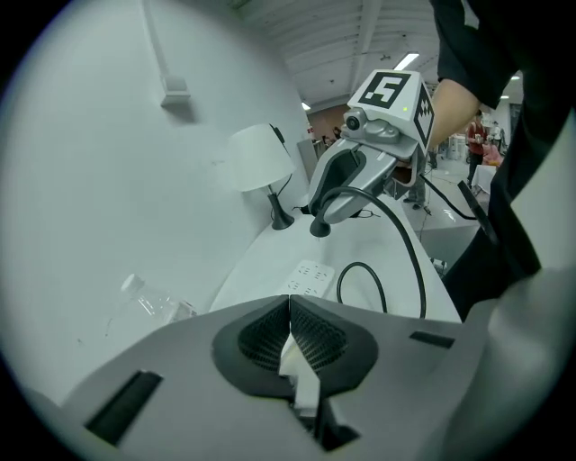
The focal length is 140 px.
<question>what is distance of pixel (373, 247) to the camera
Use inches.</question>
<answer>Approx. 12.3 in.</answer>
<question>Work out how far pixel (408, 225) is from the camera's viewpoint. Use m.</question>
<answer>Approx. 0.312 m.</answer>
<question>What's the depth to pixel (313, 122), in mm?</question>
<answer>Approx. 3895 mm.</answer>
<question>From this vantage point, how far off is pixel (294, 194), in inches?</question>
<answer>Approx. 35.2 in.</answer>
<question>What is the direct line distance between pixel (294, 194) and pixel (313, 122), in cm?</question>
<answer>Approx. 463.9 cm.</answer>
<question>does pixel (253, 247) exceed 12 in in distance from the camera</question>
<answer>Yes.</answer>
